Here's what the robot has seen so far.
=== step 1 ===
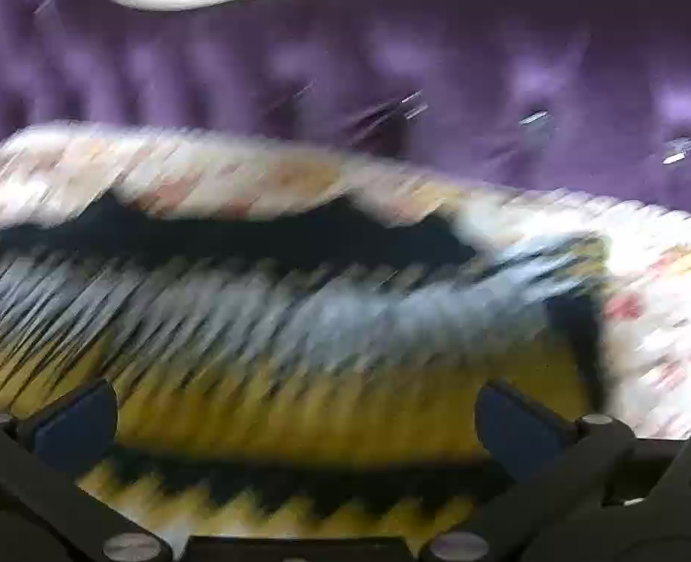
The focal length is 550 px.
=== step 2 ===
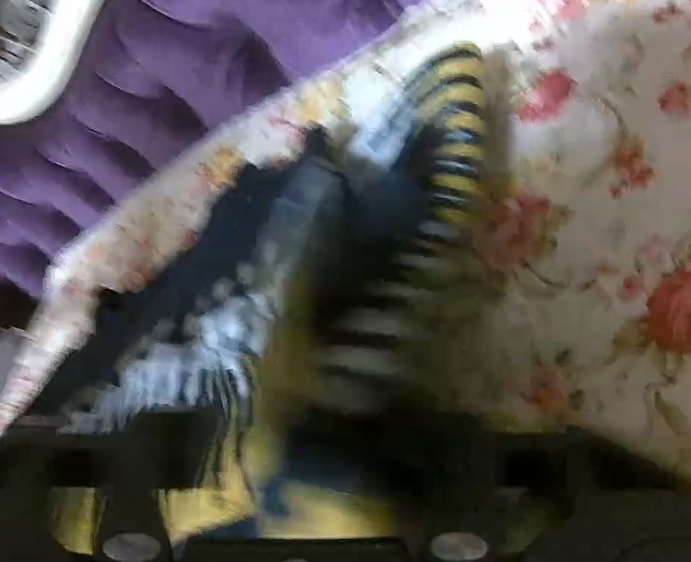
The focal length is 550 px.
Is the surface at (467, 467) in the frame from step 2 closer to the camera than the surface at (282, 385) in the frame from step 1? Yes.
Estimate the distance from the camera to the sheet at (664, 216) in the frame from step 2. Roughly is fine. 12 centimetres.
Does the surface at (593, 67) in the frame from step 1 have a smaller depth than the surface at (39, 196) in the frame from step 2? Yes.
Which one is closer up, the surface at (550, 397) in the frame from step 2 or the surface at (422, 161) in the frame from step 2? The surface at (550, 397) in the frame from step 2.
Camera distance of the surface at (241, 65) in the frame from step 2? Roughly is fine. 32 centimetres.
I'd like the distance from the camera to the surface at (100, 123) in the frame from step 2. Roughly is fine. 42 centimetres.
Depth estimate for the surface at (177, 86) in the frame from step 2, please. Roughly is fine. 35 centimetres.
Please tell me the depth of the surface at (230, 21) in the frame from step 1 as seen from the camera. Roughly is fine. 42 centimetres.
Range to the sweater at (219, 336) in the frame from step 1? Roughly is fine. 22 centimetres.
